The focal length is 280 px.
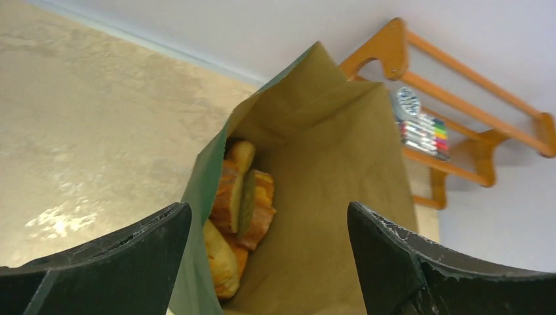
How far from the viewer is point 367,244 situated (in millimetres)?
115

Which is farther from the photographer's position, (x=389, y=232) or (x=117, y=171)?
(x=117, y=171)

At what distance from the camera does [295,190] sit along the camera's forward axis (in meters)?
0.353

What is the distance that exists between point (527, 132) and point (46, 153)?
0.970 metres

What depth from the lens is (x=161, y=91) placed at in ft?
1.778

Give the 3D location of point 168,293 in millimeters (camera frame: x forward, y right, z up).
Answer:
(118, -48, -56)

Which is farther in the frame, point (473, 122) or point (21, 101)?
point (473, 122)

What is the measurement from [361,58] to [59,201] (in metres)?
0.542

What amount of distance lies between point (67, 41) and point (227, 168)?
1.308 feet

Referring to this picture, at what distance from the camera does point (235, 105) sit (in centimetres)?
61.0

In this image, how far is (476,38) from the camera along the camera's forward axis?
0.475m

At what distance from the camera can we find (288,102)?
29.3 cm

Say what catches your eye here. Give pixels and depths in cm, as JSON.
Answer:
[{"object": "fake bread", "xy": [245, 204], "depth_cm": 38.5}, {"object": "bag", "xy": [328, 170], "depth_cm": 30.7}]

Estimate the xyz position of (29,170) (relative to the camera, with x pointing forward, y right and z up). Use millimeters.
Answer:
(414, -375, -15)

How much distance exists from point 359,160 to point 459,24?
14.11 inches

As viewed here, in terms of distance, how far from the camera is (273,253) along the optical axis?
13.98 inches

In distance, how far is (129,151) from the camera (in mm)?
486

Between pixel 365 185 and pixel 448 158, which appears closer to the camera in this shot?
pixel 365 185
